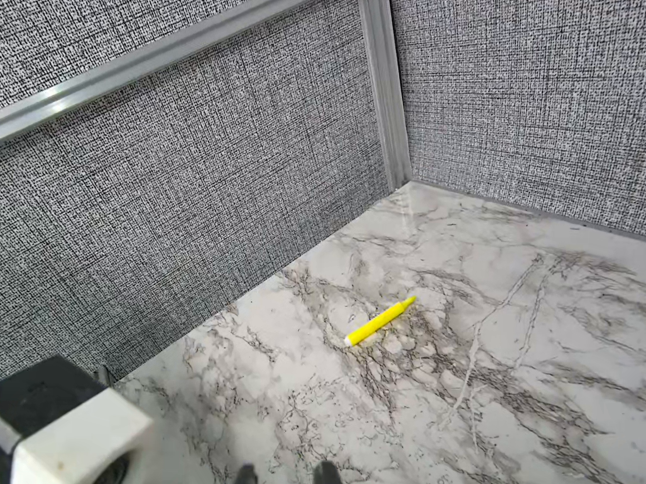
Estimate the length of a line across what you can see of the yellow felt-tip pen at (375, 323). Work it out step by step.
Physical span ≈ 12.3 cm
Edges: (345, 344), (415, 297)
Apparent span = sqrt((415 - 345)^2 + (344 - 297)^2) = 84 px
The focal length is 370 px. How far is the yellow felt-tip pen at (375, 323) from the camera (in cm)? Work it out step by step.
Depth = focal length * physical span / apparent span = 370 * 12.3 / 84 = 54.2 cm
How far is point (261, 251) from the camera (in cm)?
76.8
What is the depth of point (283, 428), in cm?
46.0
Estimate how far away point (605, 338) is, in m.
0.411
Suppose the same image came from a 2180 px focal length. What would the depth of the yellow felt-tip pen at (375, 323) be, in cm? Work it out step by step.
Depth = focal length * physical span / apparent span = 2180 * 12.3 / 84 = 319.2 cm
